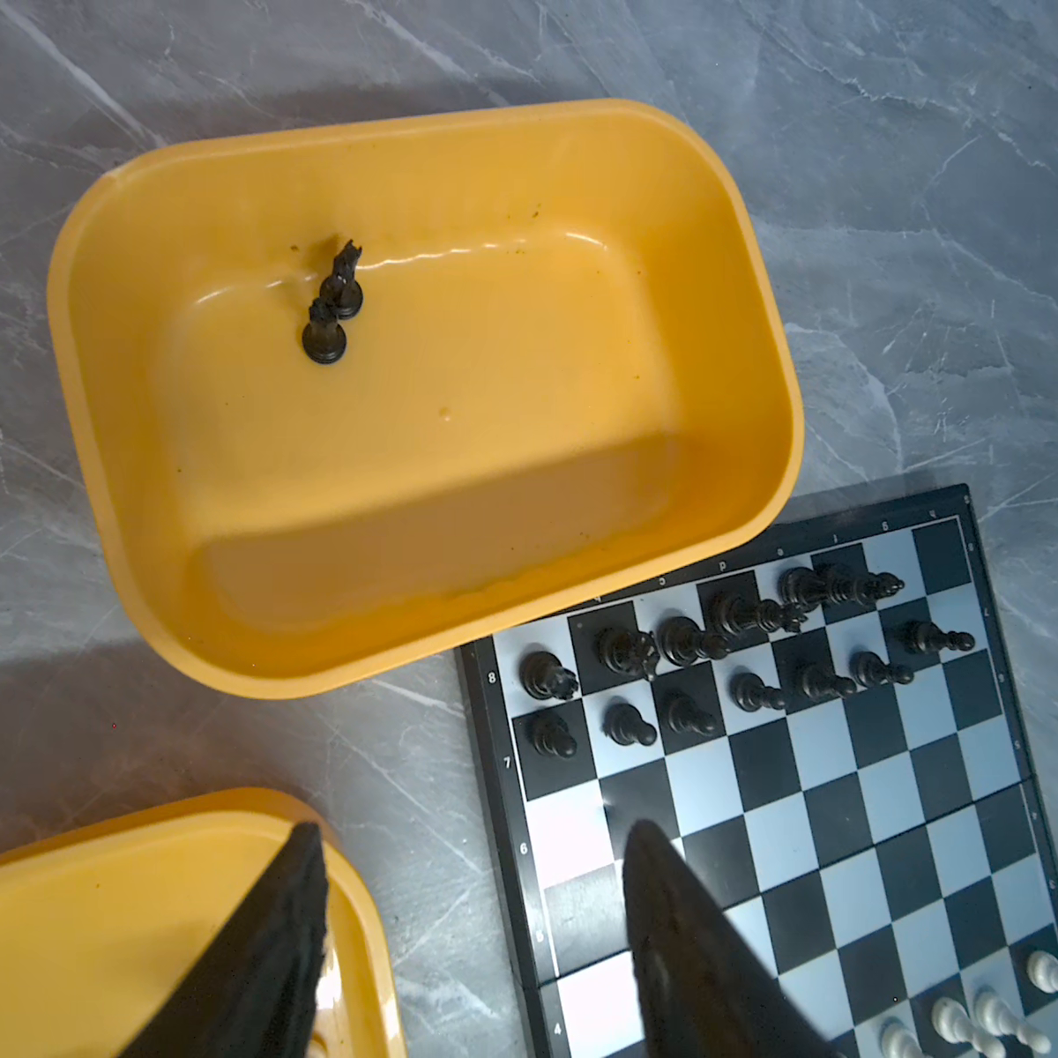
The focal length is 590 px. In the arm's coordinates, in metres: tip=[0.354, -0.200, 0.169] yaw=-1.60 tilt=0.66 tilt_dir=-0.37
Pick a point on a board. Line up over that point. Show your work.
Board: pixel (854, 817)
Where the gripper would land: (380, 710)
Gap right in the picture ≈ 0.216 m
Gap up in the picture ≈ -0.052 m
Picture right, in the arm's axes = (cos(yaw), sin(yaw)) = (cos(-1.60), sin(-1.60)) = (-0.029, -1.000)
Picture up, in the arm's axes = (-sin(yaw), cos(yaw)) = (1.000, -0.029)
Move = gap right × picture right + gap up × picture up = 0.216 × (-0.029, -1.000) + (-0.052) × (1.000, -0.029) = (-0.058, -0.214) m
Target = tip + move = (0.354, -0.200) + (-0.058, -0.214) = (0.296, -0.414) m
Distance to move = √((-0.058)² + (-0.214)²) = 0.222 m
Lined up to begin with (within 0.02 m)? 0.222 ≥ 0.02, so no
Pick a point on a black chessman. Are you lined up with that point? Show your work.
Black chessman: pixel (689, 644)
Where the gripper would land: (380, 710)
Gap right in the picture ≈ 0.123 m
Gap up in the picture ≈ 0.024 m
Picture right, in the arm's axes = (cos(yaw), sin(yaw)) = (cos(-1.60), sin(-1.60)) = (-0.029, -1.000)
Picture up, in the arm's axes = (-sin(yaw), cos(yaw)) = (1.000, -0.029)
Move = gap right × picture right + gap up × picture up = 0.123 × (-0.029, -1.000) + 0.024 × (1.000, -0.029) = (0.020, -0.124) m
Target = tip + move = (0.354, -0.200) + (0.020, -0.124) = (0.374, -0.324) m
Distance to move = √(0.020² + (-0.124)²) = 0.126 m
Lined up (within 0.02 m)? 0.126 ≥ 0.02, so no
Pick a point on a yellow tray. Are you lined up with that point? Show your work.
Yellow tray: pixel (548, 435)
Where the gripper would land: (380, 710)
Gap right in the picture ≈ 0.073 m
Gap up in the picture ≈ 0.111 m
Picture right, in the arm's axes = (cos(yaw), sin(yaw)) = (cos(-1.60), sin(-1.60)) = (-0.029, -1.000)
Picture up, in the arm's axes = (-sin(yaw), cos(yaw)) = (1.000, -0.029)
Move = gap right × picture right + gap up × picture up = 0.073 × (-0.029, -1.000) + 0.111 × (1.000, -0.029) = (0.109, -0.076) m
Target = tip + move = (0.354, -0.200) + (0.109, -0.076) = (0.463, -0.276) m
Distance to move = √(0.109² + (-0.076)²) = 0.133 m
Lined up (within 0.02 m)? 0.133 ≥ 0.02, so no
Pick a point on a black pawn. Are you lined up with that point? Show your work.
Black pawn: pixel (625, 725)
Where the gripper would land: (380, 710)
Gap right in the picture ≈ 0.096 m
Gap up in the picture ≈ -0.006 m
Picture right, in the arm's axes = (cos(yaw), sin(yaw)) = (cos(-1.60), sin(-1.60)) = (-0.029, -1.000)
Picture up, in the arm's axes = (-sin(yaw), cos(yaw)) = (1.000, -0.029)
Move = gap right × picture right + gap up × picture up = 0.096 × (-0.029, -1.000) + (-0.006) × (1.000, -0.029) = (-0.009, -0.096) m
Target = tip + move = (0.354, -0.200) + (-0.009, -0.096) = (0.345, -0.296) m
Distance to move = √((-0.009)² + (-0.096)²) = 0.096 m
Lined up (within 0.02 m)? 0.096 ≥ 0.02, so no
